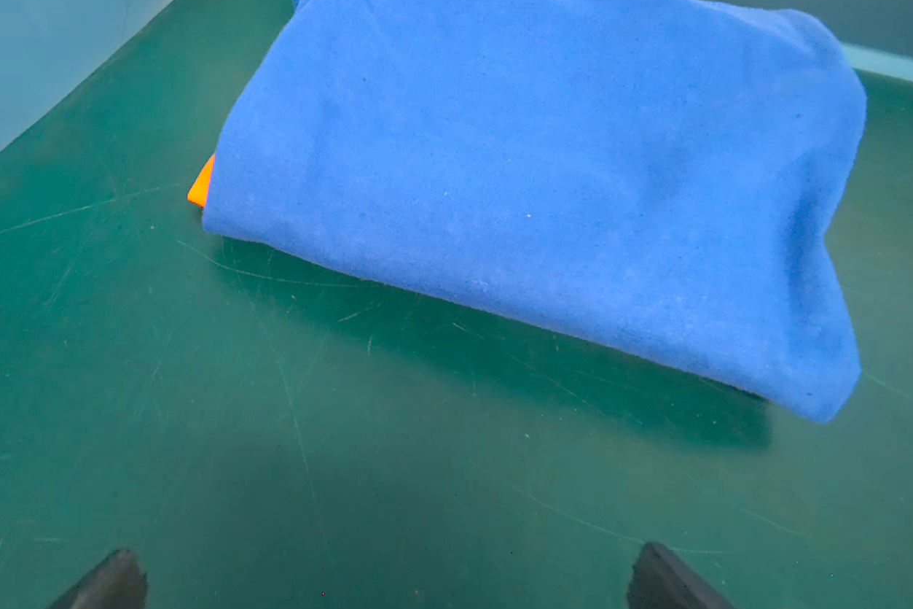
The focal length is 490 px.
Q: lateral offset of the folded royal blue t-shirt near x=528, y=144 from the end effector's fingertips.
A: Maybe 5.9 cm right.
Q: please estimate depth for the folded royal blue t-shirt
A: Maybe 19.7 cm.
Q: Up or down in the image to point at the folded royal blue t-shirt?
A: Up, in its own frame.
